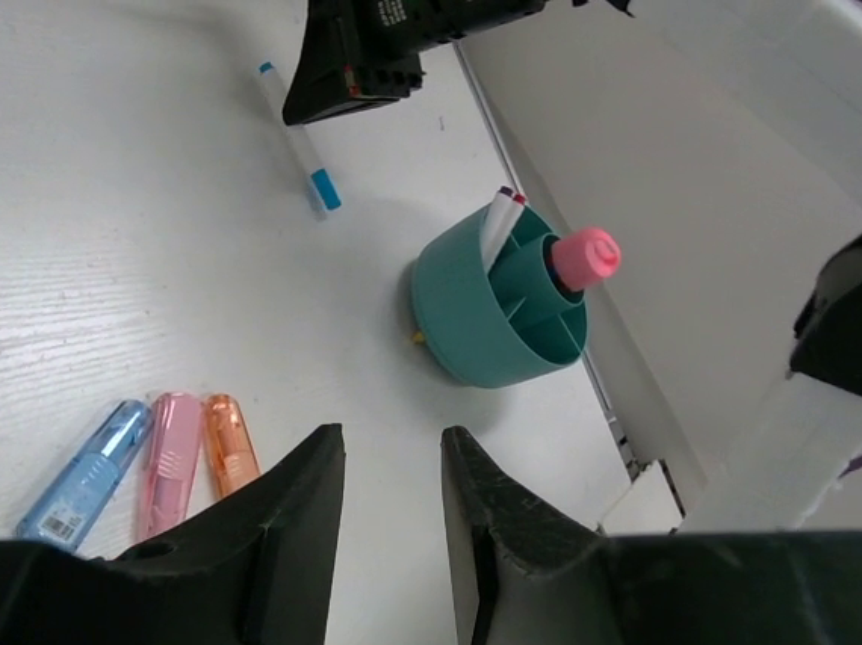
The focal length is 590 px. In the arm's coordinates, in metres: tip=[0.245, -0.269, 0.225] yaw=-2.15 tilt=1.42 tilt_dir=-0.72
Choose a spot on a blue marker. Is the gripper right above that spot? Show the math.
Blue marker: at (274, 89)
Spot straight below the gripper: (101, 551)
Error right in the picture ≈ 0.043 m
Error up in the picture ≈ 0.359 m
Picture right, in the arm's axes = (cos(yaw), sin(yaw)) = (cos(-2.15), sin(-2.15)) = (-0.547, -0.837)
Picture up, in the arm's axes = (-sin(yaw), cos(yaw)) = (0.837, -0.547)
Move = error right * picture right + error up * picture up = 0.043 * (-0.547, -0.837) + 0.359 * (0.837, -0.547) = (0.277, -0.232) m
Goal = tip + move = (0.245, -0.269) + (0.277, -0.232) = (0.522, -0.501) m
Distance to move = sqrt(0.277^2 + (-0.232)^2) = 0.361 m
Lined up (within 0.02 m)? 0.361 >= 0.02, so no
